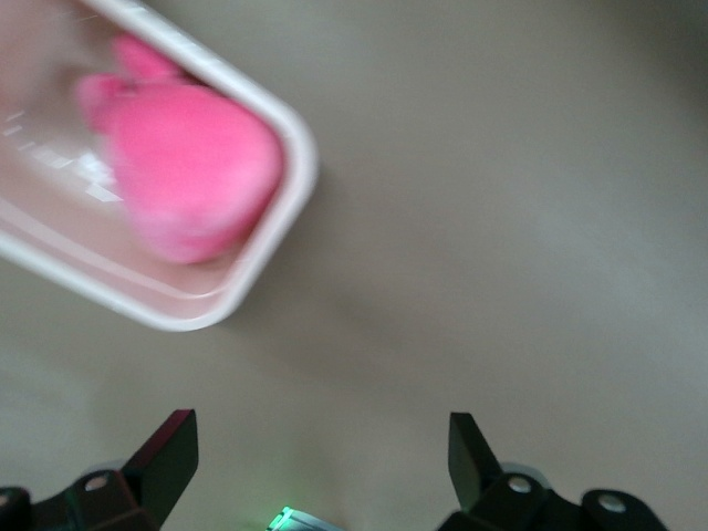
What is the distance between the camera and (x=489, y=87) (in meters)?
0.50

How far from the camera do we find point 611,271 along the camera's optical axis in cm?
59.6

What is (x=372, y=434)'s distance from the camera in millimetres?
648

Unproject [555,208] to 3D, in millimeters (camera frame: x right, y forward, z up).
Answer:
(260, 557, 77)

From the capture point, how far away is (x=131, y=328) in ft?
1.82

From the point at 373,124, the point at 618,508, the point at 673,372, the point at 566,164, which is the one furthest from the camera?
the point at 673,372

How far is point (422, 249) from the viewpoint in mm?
558

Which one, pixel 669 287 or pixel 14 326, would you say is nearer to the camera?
pixel 14 326

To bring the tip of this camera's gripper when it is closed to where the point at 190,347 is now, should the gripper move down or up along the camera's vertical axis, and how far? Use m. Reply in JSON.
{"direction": "down", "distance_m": 0.049}

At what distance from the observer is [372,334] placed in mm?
592

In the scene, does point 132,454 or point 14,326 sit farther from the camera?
point 132,454

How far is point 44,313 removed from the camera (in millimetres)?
538

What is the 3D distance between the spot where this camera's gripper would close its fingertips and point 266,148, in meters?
0.29

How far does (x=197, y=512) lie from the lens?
0.67 m

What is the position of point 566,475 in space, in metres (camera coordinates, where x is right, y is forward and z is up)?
(0.353, 0.714, -0.350)

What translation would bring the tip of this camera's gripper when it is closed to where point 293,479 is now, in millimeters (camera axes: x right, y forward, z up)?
(-87, 498, -270)

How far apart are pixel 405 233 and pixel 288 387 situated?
0.27 meters

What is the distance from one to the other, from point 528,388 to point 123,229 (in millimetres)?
601

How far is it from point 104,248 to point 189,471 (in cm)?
41.6

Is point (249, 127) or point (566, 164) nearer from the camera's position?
point (249, 127)

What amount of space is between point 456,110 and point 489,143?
0.06 metres

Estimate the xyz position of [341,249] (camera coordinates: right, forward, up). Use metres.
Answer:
(-0.020, 0.548, 0.023)

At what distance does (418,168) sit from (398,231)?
8.2cm

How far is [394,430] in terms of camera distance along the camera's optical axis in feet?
2.13

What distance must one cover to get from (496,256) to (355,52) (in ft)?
1.01

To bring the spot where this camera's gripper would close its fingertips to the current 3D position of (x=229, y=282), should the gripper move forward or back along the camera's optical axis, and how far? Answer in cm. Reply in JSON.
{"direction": "forward", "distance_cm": 24.6}

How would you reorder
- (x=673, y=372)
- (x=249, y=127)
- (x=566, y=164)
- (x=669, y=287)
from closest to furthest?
(x=249, y=127), (x=566, y=164), (x=669, y=287), (x=673, y=372)
